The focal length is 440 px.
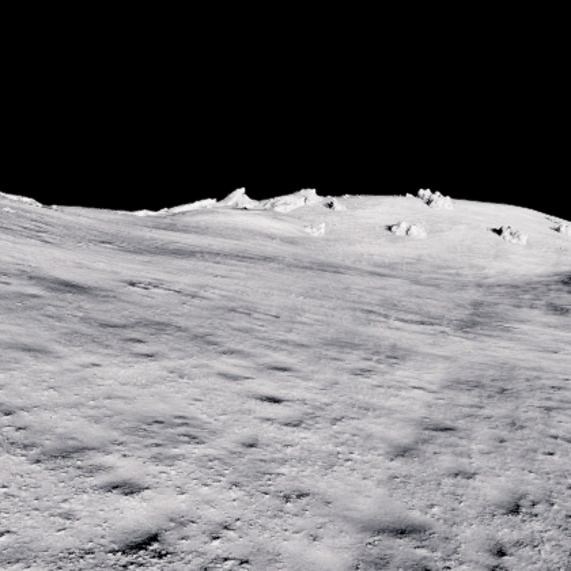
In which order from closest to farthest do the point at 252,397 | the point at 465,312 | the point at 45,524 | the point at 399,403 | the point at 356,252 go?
the point at 45,524 < the point at 252,397 < the point at 399,403 < the point at 465,312 < the point at 356,252

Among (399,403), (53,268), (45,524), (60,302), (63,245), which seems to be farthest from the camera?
(63,245)

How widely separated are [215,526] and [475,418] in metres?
7.64

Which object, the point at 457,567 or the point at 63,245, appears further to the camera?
the point at 63,245

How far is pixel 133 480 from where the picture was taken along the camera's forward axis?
6.49 m

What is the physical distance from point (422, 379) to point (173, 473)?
8747 millimetres

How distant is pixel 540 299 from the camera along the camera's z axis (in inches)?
1615

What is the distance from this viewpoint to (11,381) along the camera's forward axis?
8.54 meters

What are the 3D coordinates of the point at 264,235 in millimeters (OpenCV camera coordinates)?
(-2922, -7416, 64507)

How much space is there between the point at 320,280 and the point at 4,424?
75.5ft

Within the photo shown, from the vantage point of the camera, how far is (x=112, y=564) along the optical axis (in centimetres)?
506

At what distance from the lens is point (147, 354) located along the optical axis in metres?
11.1

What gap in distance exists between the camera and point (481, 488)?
304 inches

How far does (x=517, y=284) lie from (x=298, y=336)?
49954mm

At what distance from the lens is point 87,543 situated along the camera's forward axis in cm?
530

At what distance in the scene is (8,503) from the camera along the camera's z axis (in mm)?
5685

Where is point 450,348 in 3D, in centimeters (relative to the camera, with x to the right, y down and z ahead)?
(690, 261, 1778)

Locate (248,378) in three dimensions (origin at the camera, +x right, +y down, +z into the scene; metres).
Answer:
(-0.87, 2.25, 10.83)

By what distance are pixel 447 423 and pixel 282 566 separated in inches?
250

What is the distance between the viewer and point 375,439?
355 inches

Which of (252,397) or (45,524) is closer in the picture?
(45,524)

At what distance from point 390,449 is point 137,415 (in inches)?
192

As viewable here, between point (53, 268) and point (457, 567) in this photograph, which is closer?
point (457, 567)
